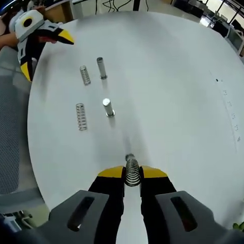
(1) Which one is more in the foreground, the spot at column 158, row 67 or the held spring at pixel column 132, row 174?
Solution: the held spring at pixel column 132, row 174
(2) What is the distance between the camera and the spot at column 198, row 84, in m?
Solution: 0.228 meters
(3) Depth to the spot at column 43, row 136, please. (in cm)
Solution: 19.5 centimeters
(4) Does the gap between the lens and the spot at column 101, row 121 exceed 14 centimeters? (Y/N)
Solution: Y
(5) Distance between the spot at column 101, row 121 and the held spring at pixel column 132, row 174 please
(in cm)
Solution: 12.4 centimeters
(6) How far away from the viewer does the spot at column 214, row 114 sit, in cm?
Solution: 20.9 centimeters
